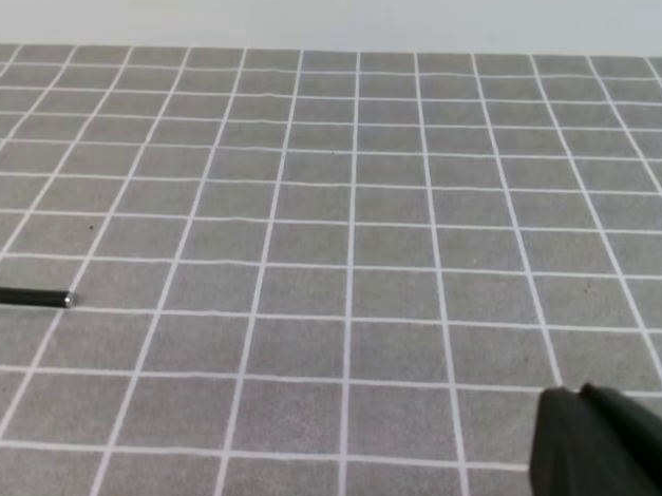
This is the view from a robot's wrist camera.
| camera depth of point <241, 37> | 57.8 cm. |
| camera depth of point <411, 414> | 28.5 cm. |
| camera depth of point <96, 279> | 35.1 cm. |
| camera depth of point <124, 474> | 26.1 cm. |
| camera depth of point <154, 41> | 58.4 cm. |
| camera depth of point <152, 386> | 29.5 cm. |
